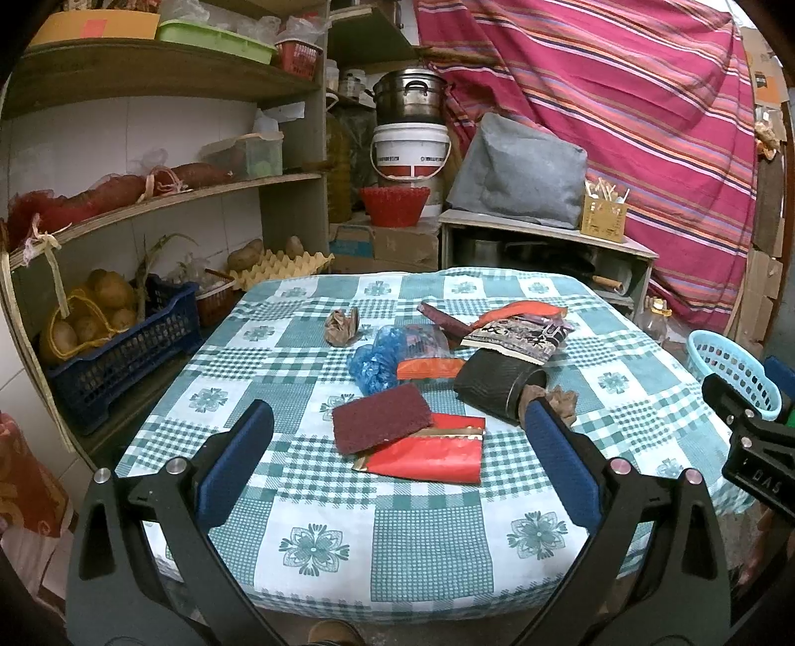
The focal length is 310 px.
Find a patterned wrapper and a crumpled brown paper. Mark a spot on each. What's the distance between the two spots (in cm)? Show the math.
Patterned wrapper: at (522, 335), depth ≈ 30.7 cm
Crumpled brown paper: at (343, 326), depth ≈ 38.7 cm
Difference in the image plane ≈ 20.1 cm
Depth difference = 38.7 − 30.7 = 8.0 cm
Distance = √(difference in the image plane² + depth difference²) = √(20.1² + 8.0²) = 21.6 cm
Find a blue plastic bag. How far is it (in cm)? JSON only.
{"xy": [375, 365], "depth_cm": 30.2}
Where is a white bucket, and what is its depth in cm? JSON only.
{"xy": [409, 151], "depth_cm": 99.8}
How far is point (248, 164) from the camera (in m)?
0.621
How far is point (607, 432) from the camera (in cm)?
23.7
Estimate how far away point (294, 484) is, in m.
0.209
